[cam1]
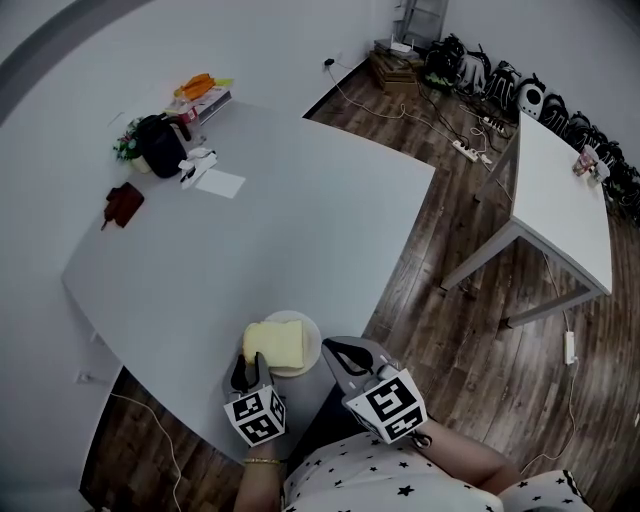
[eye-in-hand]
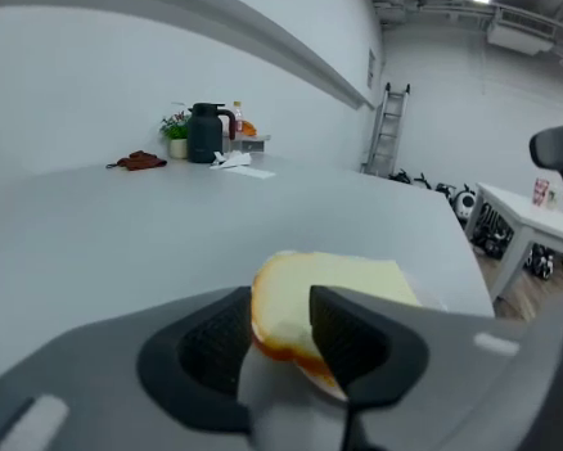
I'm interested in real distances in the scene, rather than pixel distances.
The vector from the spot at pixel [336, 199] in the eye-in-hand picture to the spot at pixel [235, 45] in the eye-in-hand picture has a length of ninety-eight centimetres.
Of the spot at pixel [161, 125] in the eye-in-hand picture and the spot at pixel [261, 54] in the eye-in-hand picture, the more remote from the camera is the spot at pixel [261, 54] in the eye-in-hand picture.
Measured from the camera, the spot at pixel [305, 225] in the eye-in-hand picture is thirty-one centimetres away.
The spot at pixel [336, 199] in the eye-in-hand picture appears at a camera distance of forty-three centimetres.
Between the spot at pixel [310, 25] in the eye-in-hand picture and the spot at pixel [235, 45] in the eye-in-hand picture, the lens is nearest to the spot at pixel [235, 45] in the eye-in-hand picture.
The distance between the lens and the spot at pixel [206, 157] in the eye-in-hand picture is sixty-four centimetres.
